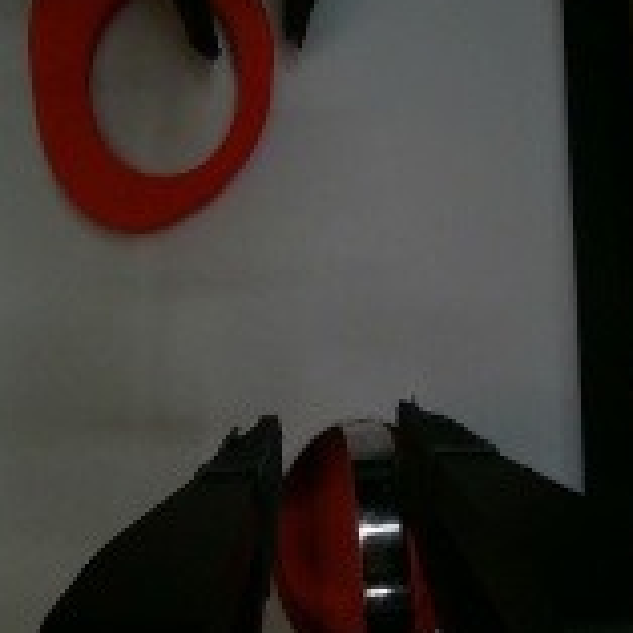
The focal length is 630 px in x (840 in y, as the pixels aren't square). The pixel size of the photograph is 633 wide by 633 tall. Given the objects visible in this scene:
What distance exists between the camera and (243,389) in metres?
0.213

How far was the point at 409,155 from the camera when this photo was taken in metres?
0.225

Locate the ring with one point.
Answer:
(147, 74)

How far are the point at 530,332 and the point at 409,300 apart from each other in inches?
1.68

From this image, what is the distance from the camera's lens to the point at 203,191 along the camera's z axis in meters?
0.221

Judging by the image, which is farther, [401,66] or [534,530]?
[401,66]

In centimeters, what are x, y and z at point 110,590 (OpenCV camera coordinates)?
(-2.6, 2.6, 7.7)

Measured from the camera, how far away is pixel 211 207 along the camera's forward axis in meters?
0.221

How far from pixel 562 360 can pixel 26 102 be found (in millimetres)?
199

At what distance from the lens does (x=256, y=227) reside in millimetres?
220

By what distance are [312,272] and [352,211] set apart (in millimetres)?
21

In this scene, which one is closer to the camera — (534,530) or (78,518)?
(534,530)

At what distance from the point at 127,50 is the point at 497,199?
138 mm

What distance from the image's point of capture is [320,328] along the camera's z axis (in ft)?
0.710

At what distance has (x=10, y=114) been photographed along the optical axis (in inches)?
8.77

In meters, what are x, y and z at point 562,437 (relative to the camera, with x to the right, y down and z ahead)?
(0.084, 0.031, 0.215)

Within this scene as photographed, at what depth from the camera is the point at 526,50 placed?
0.763 ft

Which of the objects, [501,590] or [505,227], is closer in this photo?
[501,590]
